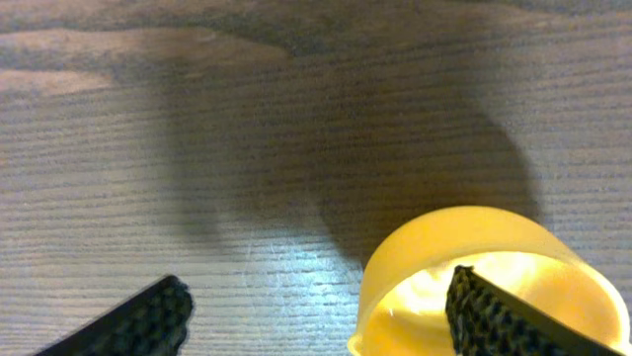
How do I reposition the tool tip sideways and up or down so it's aimed at the yellow scoop near [484, 237]? No need to be exact. Reply in plain English.
Translate 0.04m right and 0.03m up.
